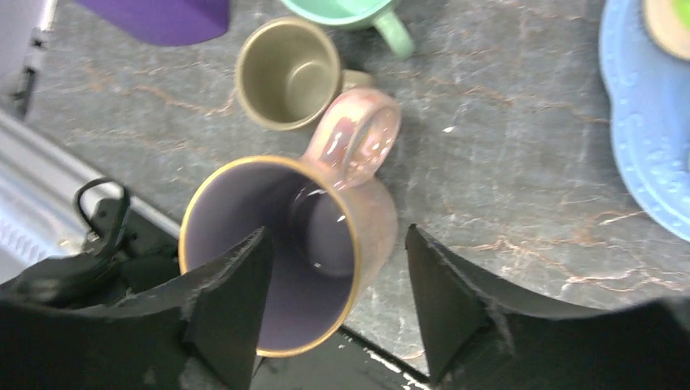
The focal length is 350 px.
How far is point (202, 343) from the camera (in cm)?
7.6
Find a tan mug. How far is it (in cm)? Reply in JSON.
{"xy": [290, 76], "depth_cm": 25.3}
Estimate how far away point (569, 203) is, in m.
0.217
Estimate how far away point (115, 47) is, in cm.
30.9
